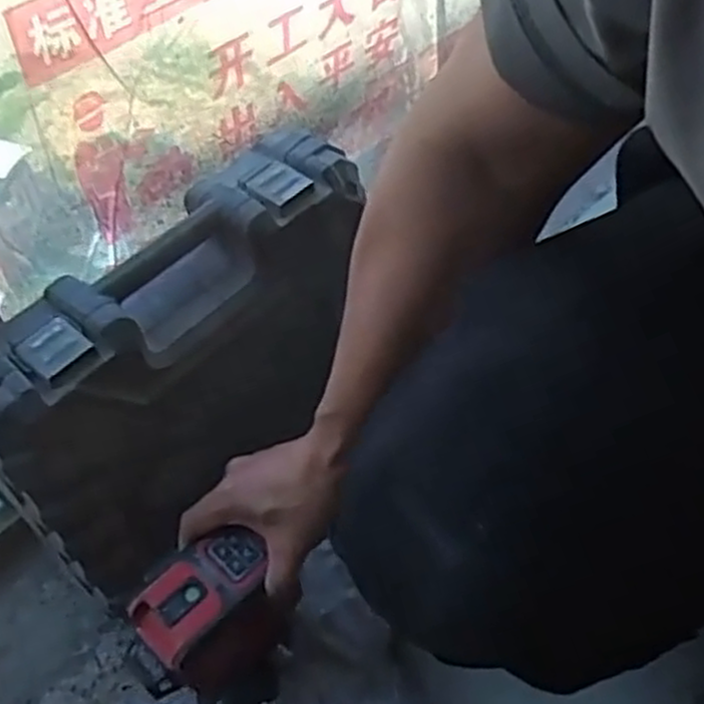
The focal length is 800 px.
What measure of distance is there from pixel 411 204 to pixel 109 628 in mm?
551

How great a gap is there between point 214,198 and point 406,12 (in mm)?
326

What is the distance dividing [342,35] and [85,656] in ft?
2.089

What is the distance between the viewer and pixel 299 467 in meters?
0.541

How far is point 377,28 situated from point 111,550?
55.2 cm

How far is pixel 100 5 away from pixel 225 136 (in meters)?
0.185

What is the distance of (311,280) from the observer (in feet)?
2.260

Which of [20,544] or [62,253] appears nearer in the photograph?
[62,253]

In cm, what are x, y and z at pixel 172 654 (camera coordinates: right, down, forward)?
(-12.6, 21.2, 54.5)

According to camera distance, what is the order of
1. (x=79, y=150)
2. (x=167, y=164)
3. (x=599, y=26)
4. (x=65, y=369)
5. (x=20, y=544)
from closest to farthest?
(x=599, y=26), (x=65, y=369), (x=79, y=150), (x=167, y=164), (x=20, y=544)

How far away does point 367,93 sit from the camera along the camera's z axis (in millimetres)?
844

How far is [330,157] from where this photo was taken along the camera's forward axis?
65.9 cm

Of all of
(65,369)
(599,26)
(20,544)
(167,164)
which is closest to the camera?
(599,26)

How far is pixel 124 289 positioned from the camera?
58.5 centimetres

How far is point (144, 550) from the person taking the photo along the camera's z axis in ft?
2.229

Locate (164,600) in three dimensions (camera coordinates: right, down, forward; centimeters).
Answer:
(-13.4, 17.7, 55.5)

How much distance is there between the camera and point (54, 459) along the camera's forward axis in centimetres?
54.3

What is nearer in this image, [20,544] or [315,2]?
[315,2]

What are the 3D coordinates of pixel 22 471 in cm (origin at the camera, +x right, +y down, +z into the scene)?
(-22.6, 8.2, 53.2)

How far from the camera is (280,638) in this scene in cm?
67.2

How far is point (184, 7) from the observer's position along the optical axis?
1.968 ft

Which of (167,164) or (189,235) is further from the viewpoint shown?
(167,164)

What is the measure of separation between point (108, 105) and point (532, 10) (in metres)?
0.385
